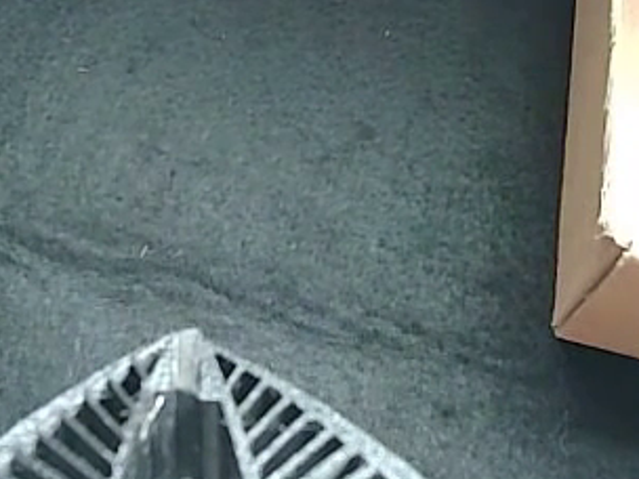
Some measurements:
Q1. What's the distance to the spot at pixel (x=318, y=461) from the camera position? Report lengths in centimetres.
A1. 10.6 cm

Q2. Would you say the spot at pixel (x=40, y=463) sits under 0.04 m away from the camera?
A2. No

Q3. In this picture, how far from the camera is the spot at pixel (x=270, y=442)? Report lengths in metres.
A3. 0.111 m

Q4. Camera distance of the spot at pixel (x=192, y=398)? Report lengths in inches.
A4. 4.8 in

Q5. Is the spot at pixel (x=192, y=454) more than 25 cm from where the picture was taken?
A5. No

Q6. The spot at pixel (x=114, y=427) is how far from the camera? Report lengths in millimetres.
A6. 112 mm

